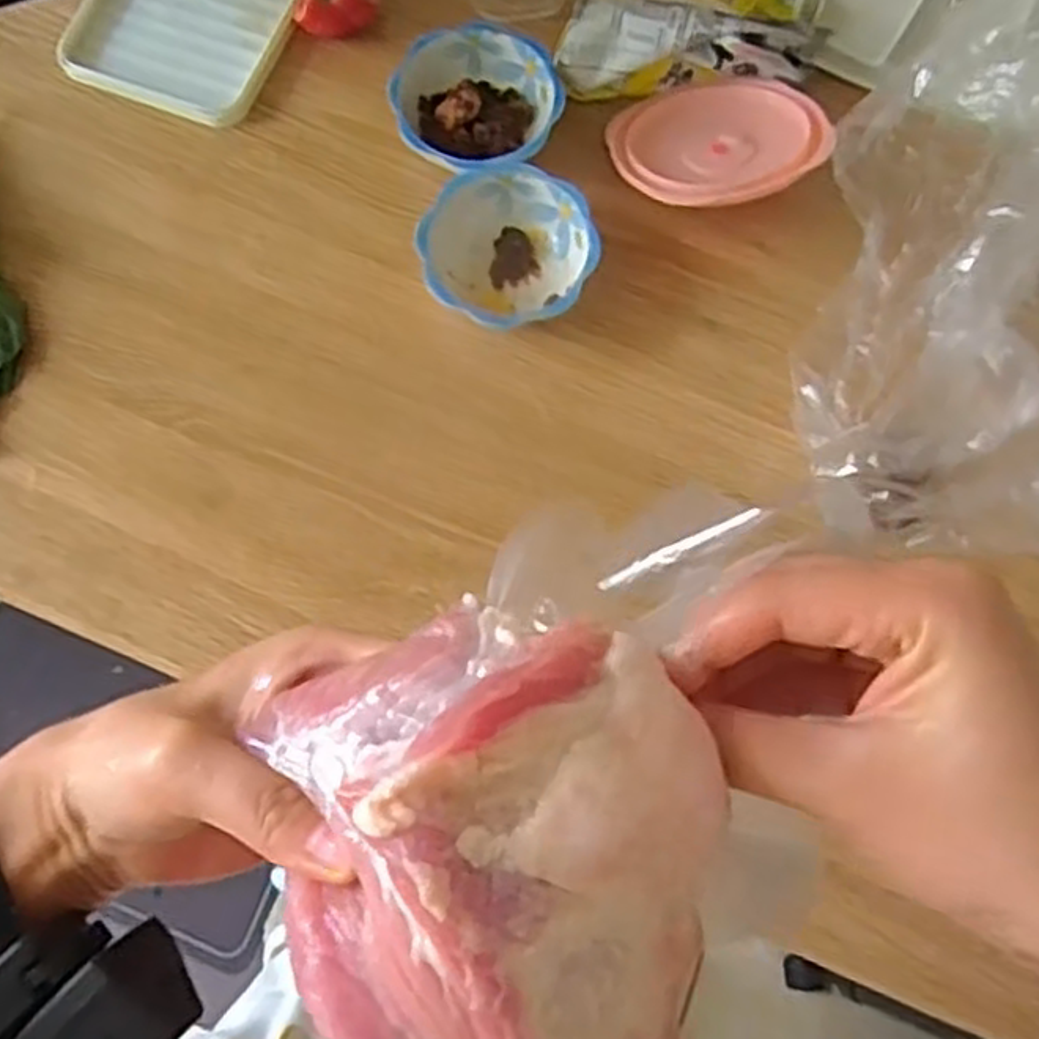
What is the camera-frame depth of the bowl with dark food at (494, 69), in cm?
66.3
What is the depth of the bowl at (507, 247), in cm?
62.4
